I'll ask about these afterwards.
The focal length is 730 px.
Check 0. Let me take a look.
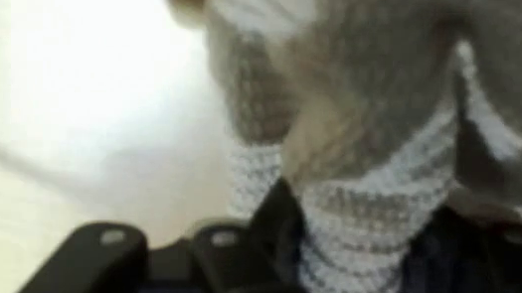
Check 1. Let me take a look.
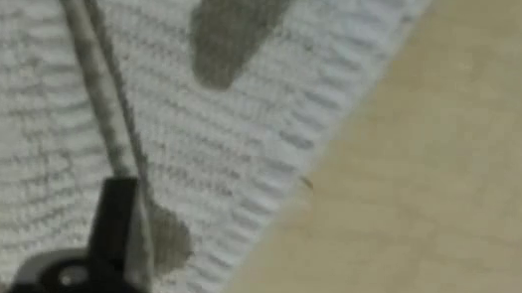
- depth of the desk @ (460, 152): 0.20 m.
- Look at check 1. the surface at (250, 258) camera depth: 0.21 m.
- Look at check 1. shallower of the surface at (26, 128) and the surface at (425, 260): The surface at (26, 128).
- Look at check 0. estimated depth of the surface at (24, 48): 0.15 m.
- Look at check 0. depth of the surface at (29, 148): 0.17 m.
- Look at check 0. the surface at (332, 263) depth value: 0.12 m.
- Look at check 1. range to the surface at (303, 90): 0.18 m.
